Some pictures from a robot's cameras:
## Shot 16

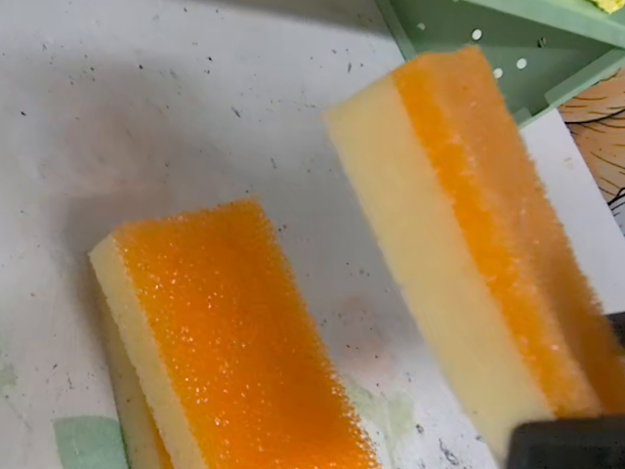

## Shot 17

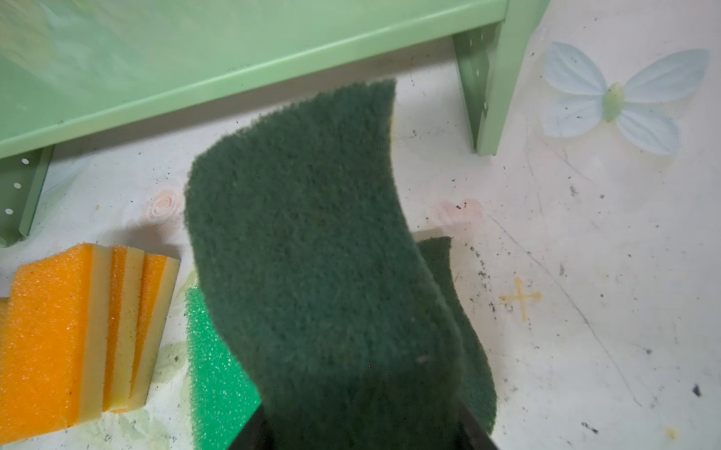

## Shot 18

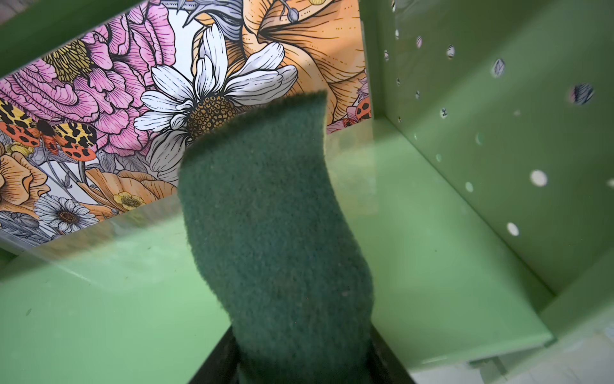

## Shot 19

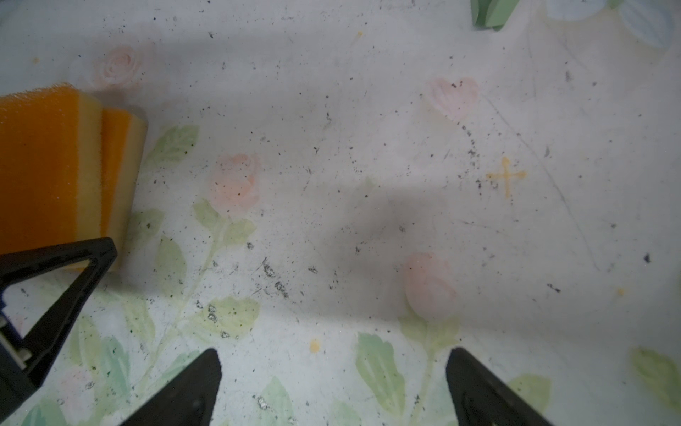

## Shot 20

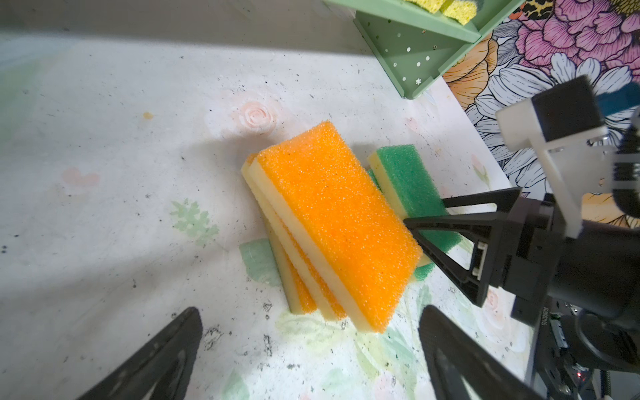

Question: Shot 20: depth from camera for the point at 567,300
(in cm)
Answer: 15.4

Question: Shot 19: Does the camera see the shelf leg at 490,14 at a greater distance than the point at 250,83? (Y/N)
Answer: N.

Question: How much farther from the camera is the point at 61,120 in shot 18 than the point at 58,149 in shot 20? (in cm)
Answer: 23.7

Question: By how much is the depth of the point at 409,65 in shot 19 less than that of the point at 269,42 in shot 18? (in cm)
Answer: 13.6

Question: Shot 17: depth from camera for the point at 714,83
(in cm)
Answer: 21.1

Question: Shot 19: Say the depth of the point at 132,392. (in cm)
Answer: 17.8

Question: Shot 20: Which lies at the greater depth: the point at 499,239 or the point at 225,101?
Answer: point at 225,101

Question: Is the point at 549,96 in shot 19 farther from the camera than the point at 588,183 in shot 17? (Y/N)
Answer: N.

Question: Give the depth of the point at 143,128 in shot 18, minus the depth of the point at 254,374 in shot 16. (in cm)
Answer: 17.7

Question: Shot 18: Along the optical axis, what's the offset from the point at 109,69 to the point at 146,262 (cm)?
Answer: -13.9

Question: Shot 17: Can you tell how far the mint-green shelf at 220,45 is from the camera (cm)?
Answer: 15.0

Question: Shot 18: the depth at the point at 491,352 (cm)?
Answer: 8.7

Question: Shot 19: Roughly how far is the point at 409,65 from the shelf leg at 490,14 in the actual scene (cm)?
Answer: 5.5

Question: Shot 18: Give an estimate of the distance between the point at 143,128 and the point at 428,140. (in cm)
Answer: 45.1

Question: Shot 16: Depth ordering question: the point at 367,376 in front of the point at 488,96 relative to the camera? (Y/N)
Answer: N.

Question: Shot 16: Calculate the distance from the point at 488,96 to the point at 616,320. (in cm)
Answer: 6.1

